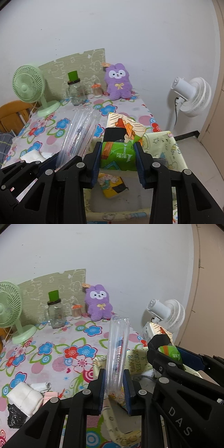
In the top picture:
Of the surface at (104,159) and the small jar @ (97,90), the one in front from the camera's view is the surface at (104,159).
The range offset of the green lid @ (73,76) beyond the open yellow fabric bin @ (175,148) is 33.6 centimetres.
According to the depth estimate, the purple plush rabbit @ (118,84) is 53.9 centimetres from the camera.
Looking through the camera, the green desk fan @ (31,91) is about 41.3 centimetres away.
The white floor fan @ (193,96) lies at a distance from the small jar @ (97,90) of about 59.4 centimetres.
